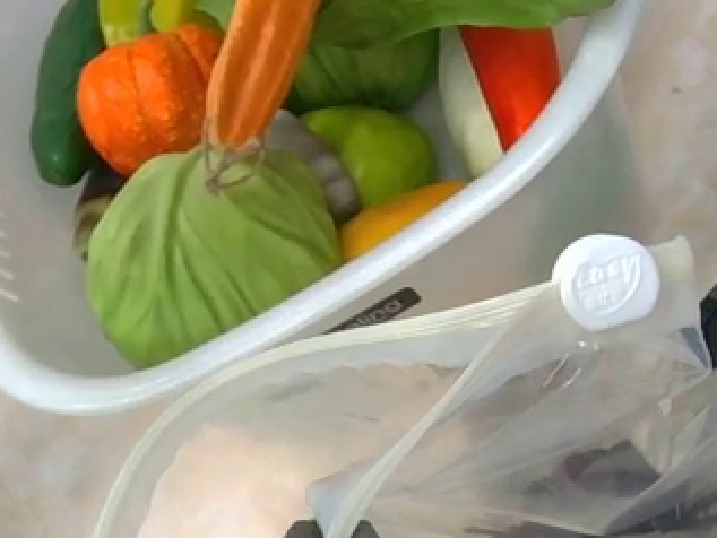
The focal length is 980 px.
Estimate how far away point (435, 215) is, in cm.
30.2
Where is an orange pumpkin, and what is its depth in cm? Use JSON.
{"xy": [143, 80], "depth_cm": 40.4}
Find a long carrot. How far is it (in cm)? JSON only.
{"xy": [270, 50], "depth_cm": 32.5}
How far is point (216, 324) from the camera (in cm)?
34.5
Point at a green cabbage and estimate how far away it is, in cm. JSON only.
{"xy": [209, 247], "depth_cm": 34.5}
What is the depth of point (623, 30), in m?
0.285
